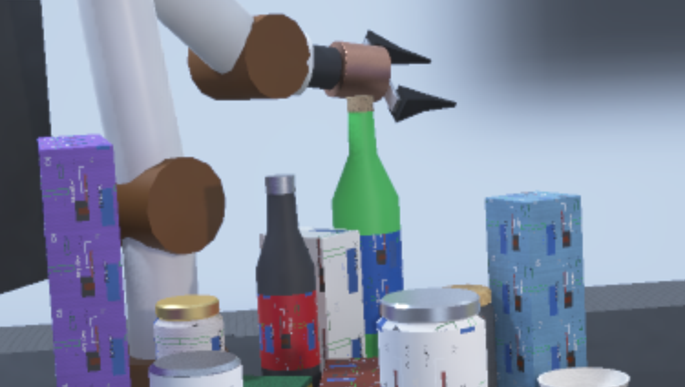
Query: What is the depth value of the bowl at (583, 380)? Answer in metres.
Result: 1.27
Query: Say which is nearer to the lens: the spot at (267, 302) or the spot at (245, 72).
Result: spot at (267, 302)
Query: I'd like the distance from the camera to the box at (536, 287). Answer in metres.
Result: 1.26
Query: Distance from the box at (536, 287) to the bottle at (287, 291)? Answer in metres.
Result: 0.24
